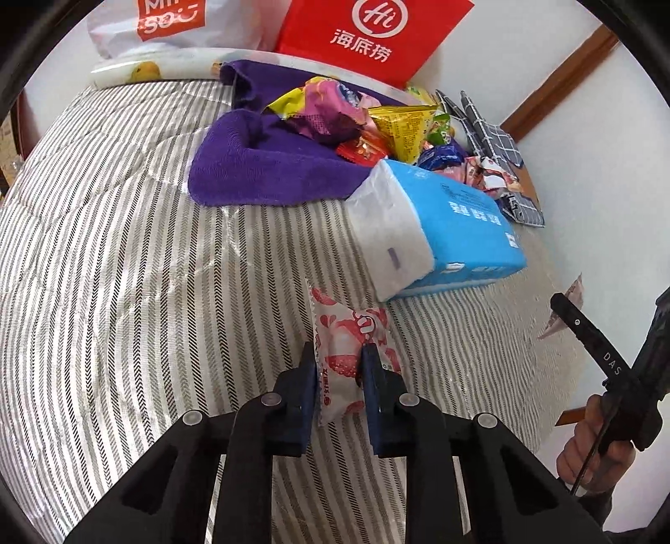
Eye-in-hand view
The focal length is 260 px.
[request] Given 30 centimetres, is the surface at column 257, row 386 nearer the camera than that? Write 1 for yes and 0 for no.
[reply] 1
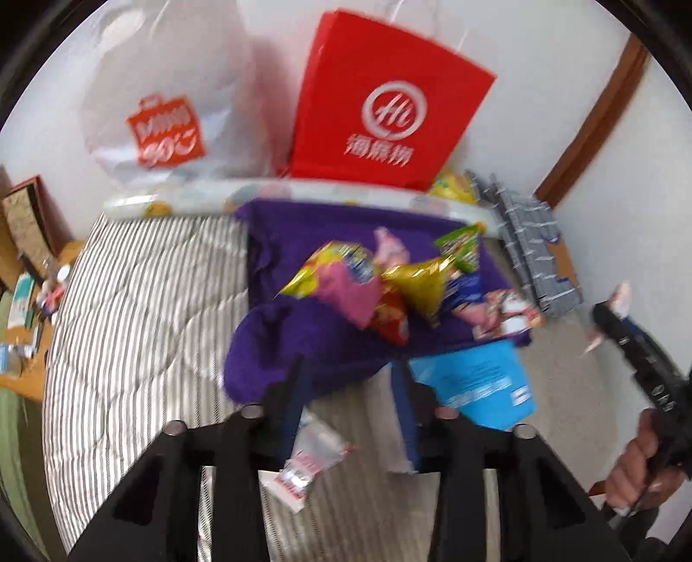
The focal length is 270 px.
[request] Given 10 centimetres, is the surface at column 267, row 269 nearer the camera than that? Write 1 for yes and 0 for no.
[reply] 0
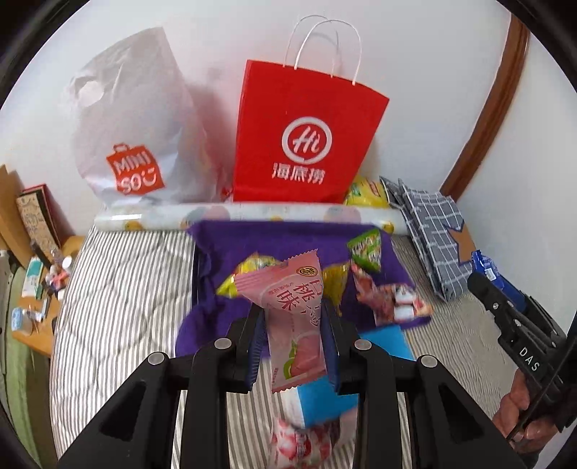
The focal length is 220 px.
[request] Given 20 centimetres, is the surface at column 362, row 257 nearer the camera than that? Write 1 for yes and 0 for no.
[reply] 0
